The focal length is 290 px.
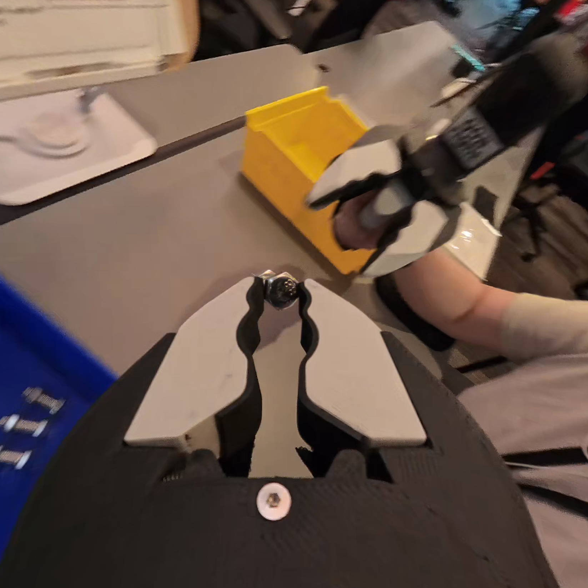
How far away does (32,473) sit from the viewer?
0.245 metres

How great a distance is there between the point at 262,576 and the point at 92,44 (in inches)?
16.75

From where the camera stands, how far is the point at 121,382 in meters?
0.074

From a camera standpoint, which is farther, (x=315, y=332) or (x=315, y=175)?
(x=315, y=175)

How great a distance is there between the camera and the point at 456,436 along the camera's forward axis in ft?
0.212

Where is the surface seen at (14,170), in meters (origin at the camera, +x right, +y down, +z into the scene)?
(-0.351, -0.155, 0.351)

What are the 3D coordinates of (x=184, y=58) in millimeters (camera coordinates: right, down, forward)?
(-140, -299, 367)

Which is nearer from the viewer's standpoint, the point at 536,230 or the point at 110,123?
the point at 110,123

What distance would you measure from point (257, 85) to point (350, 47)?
1.846 feet

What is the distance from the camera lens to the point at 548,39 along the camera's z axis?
17.6 cm

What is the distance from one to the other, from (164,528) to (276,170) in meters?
0.468

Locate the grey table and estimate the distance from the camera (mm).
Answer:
[147,247], 382 mm

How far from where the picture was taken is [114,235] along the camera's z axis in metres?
0.371

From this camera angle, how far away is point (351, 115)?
0.541 metres

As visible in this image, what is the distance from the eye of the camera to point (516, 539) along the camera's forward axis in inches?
1.93

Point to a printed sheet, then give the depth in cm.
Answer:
(51, 6), 25.1 cm

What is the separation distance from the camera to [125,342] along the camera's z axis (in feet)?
1.060

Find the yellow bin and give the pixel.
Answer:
(296, 166)

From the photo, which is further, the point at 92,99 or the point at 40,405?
the point at 92,99

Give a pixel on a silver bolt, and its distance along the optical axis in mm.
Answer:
(280, 292), 138 mm

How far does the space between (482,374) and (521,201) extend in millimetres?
1457
